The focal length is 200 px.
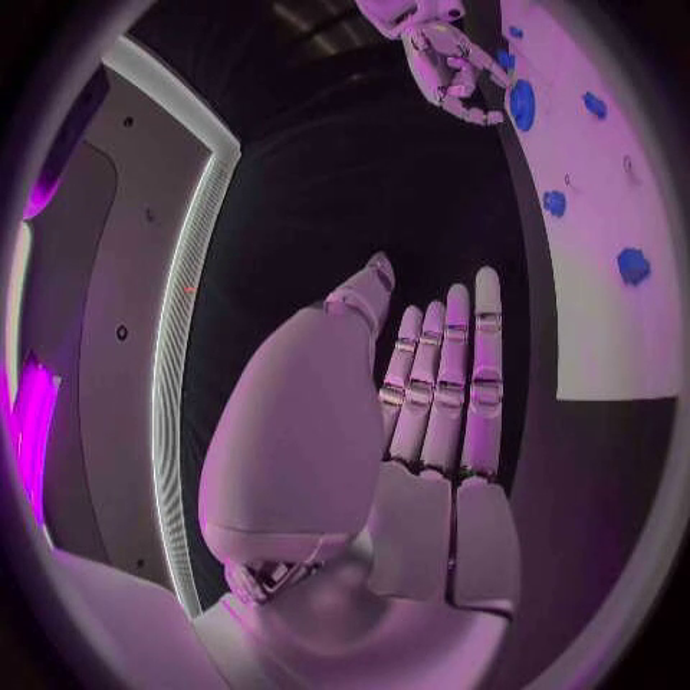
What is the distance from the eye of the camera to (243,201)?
97.0cm

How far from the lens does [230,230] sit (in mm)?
959

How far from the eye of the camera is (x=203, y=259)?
1.04 metres

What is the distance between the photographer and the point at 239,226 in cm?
91.7

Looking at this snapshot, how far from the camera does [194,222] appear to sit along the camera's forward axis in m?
0.97

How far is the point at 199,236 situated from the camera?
1005 mm

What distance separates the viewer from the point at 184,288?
3.128 feet

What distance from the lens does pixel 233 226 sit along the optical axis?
0.95 m

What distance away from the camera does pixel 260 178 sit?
0.94 m
